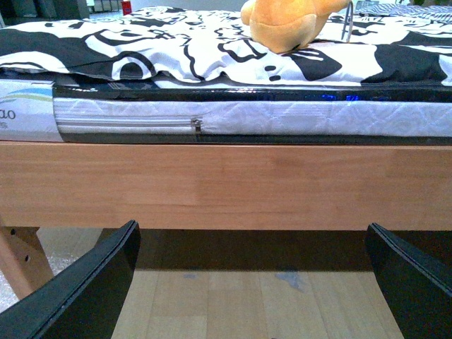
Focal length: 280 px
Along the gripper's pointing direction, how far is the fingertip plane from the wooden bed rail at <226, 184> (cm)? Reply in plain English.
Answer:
The remaining forward travel before the fingers are even with the wooden bed rail at <226, 184> is 28.2 cm.
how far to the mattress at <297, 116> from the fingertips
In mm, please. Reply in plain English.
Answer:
From the end effector fingertips to the mattress at <297, 116> it is 297 mm.
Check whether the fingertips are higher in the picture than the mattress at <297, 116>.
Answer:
No.
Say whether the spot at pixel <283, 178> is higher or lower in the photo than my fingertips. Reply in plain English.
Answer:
In the photo, the spot at pixel <283, 178> appears higher than the fingertips.
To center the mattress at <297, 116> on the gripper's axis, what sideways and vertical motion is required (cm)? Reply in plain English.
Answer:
To center the mattress at <297, 116> on the tool axis, the gripper moves 8.6 cm right and 5.1 cm down.
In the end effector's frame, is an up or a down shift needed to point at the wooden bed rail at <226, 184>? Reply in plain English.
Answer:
For pointing at the wooden bed rail at <226, 184>, the required vertical shift in the gripper's own frame is down.
